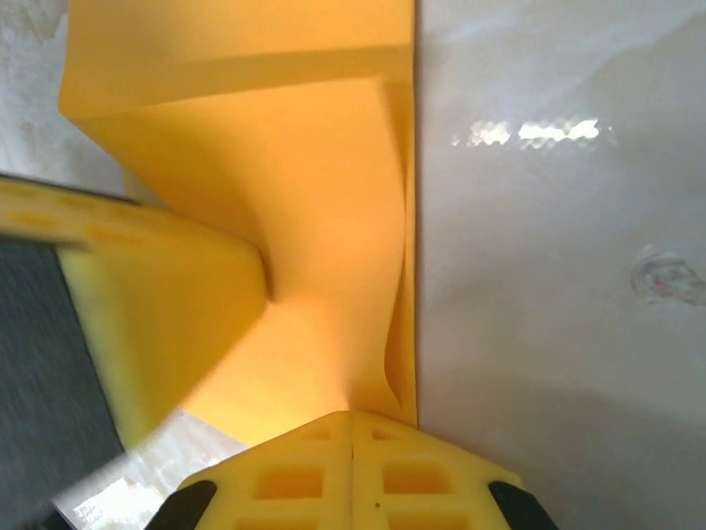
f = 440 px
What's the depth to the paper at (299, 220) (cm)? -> ~8.5 cm
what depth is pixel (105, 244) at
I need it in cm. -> ~6.2 cm
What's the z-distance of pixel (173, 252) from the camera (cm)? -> ~7.1 cm
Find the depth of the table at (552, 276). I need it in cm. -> ~6.0 cm
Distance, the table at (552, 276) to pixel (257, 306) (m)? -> ~0.057 m
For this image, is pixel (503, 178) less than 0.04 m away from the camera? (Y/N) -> N
